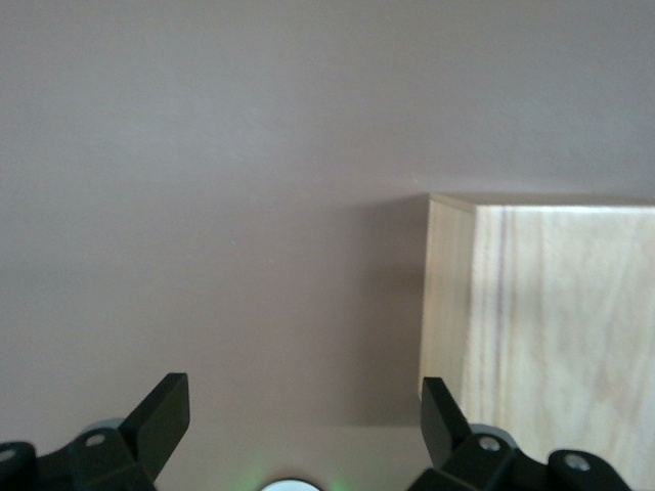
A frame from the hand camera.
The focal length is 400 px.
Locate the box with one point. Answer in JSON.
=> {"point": [553, 328]}
